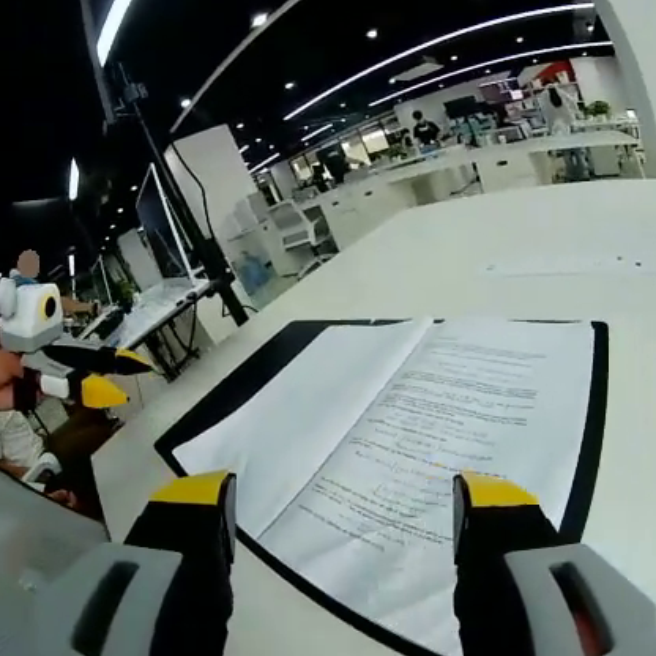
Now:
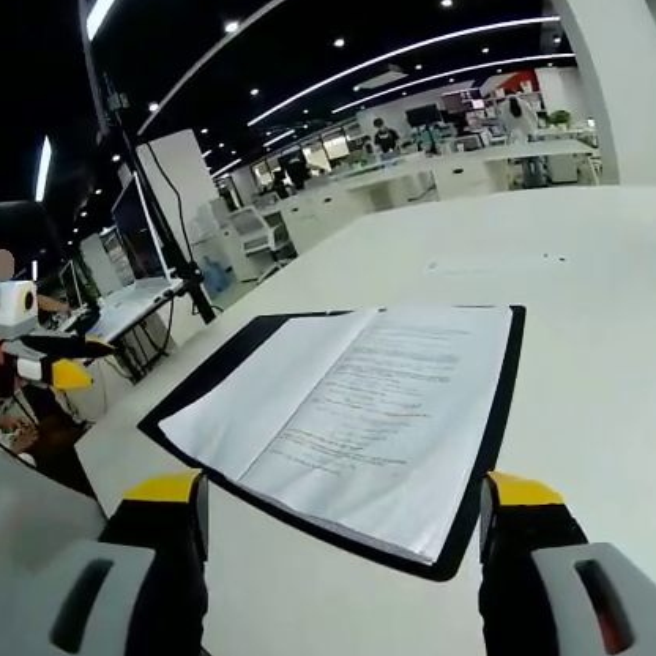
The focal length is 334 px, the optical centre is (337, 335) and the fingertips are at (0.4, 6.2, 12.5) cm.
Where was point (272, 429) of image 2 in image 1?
[302, 475]
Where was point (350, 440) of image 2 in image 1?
[400, 503]
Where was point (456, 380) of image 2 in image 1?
[535, 423]
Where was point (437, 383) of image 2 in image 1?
[512, 427]
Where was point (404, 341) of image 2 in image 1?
[468, 366]
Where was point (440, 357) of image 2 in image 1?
[514, 390]
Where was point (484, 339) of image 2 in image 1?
[565, 367]
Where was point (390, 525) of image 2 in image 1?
[444, 632]
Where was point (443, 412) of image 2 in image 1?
[521, 469]
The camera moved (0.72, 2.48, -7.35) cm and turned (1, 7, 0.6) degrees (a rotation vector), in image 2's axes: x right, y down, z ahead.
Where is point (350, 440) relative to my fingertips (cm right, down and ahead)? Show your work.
In image 1: (400, 503)
Lens distortion: too large to triangulate
Estimated depth ≈ 27.6 cm
Right of the camera ≈ 1.1 cm
Down from the camera ≈ 9.0 cm
From the fingertips = (right, down, depth) - fingertips = (1.1, 9.0, 27.6) - (0.4, 6.2, 12.5) = (0.7, 2.8, 15.1) cm
Would closing now pinch that exact spot? no
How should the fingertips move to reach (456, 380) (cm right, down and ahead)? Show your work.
In image 1: (535, 423)
Lens distortion: too large to triangulate
Estimated depth ≈ 29.3 cm
Right of the camera ≈ 11.0 cm
Down from the camera ≈ 4.2 cm
From the fingertips = (right, down, depth) - fingertips = (11.0, 4.2, 29.3) - (0.4, 6.2, 12.5) = (10.6, -2.0, 16.8) cm
Would closing now pinch that exact spot? no
